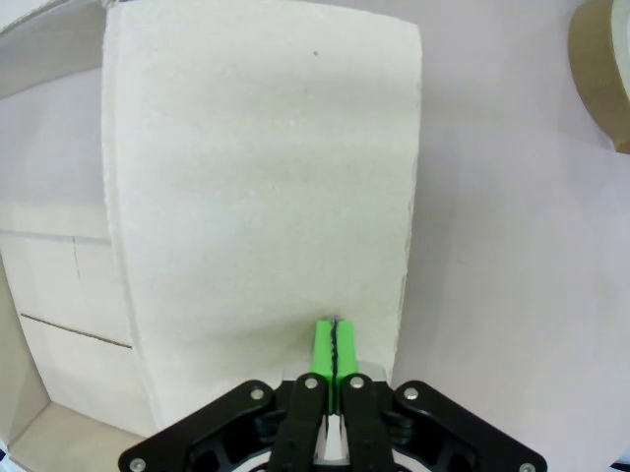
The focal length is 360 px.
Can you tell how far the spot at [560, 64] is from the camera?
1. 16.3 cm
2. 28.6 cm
1.
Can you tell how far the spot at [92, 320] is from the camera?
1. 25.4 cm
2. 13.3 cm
1.
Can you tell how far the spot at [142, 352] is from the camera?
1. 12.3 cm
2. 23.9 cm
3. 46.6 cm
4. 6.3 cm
1.
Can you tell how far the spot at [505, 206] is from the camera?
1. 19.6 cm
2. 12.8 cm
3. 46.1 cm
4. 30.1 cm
1.
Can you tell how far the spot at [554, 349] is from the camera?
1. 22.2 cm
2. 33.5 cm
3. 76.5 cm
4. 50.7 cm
1.
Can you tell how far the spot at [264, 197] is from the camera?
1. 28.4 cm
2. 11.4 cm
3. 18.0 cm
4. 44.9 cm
2.
